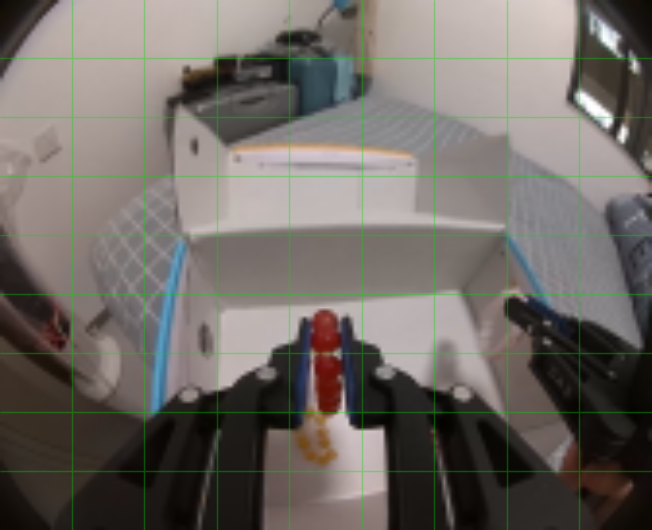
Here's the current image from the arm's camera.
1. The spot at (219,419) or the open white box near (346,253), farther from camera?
The open white box near (346,253) is the more distant one.
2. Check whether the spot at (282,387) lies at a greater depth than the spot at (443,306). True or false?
False.
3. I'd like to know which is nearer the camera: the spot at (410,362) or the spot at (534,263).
the spot at (410,362)
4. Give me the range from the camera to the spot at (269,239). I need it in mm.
Its depth is about 199 mm.
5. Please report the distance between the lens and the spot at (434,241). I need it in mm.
I'd estimate 231 mm.
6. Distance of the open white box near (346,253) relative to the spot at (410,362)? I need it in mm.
Approximately 141 mm.
